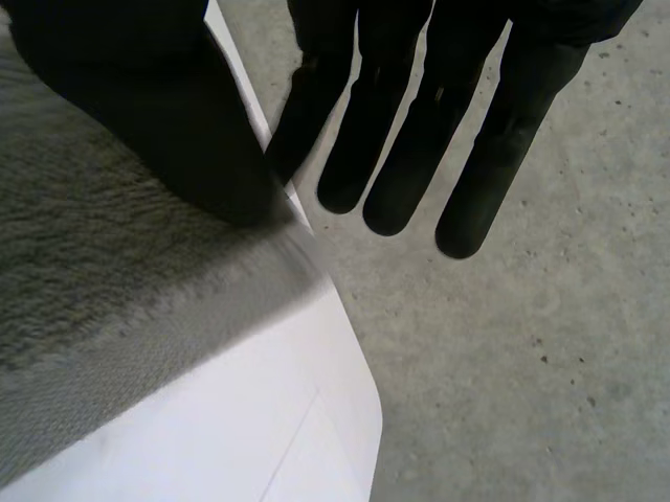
How far away does point (563, 380) sit from the point where this was shot?
Answer: ~0.493 metres
Tell me how far into the scene point (283, 326) sits, measured from the camera.
Answer: ~0.344 metres
Report the depth value at point (233, 437).
Answer: ~0.231 metres
How far into the scene is point (595, 151), counting from the camera?
Answer: ~0.443 metres
Which of these is closer to the viewer: point (485, 440) or point (651, 218)?
Answer: point (651, 218)
point (325, 256) further than 0.73 metres from cam
Answer: nope
How far is point (651, 218) located from point (485, 440)?
Answer: ~0.330 metres
Determine the distance from point (283, 326) to point (563, 380).
Answer: ~0.365 metres
